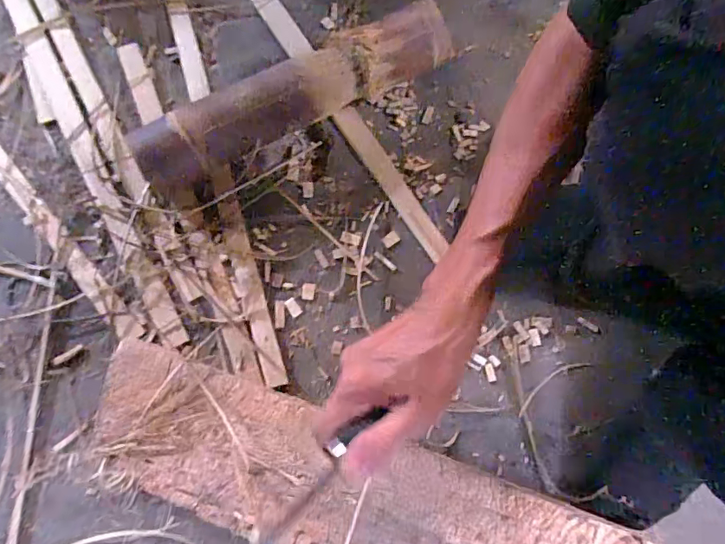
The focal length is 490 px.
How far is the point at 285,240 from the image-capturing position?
51.8 centimetres

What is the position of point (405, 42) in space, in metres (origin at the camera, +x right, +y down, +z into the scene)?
(0.043, -0.232, 0.493)

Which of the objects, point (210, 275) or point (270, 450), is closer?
point (270, 450)

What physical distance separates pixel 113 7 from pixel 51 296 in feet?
1.10

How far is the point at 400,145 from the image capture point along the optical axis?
1.791 feet

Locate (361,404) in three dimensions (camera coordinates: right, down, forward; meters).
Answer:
(-0.001, 0.086, 0.324)

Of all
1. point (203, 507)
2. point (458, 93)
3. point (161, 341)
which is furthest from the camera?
point (458, 93)

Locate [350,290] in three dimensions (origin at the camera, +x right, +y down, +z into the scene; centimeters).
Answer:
(-1.3, 1.9, 51.3)

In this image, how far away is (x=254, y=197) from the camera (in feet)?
1.70

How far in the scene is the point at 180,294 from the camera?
49.8 cm

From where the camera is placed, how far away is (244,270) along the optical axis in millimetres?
506

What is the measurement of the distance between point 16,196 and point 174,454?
0.33 m

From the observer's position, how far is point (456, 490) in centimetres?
44.0

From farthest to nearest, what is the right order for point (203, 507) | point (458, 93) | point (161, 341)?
1. point (458, 93)
2. point (161, 341)
3. point (203, 507)

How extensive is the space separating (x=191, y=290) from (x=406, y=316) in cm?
25.7

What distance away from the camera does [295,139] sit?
20.46 inches

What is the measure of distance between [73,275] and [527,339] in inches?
18.51

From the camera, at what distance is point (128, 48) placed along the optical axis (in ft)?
1.79

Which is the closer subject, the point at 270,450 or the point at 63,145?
the point at 270,450

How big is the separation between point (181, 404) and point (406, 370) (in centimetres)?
23.2

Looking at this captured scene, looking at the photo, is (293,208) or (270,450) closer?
(270,450)

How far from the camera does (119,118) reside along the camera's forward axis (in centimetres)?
53.3

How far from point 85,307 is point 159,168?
16.0 centimetres
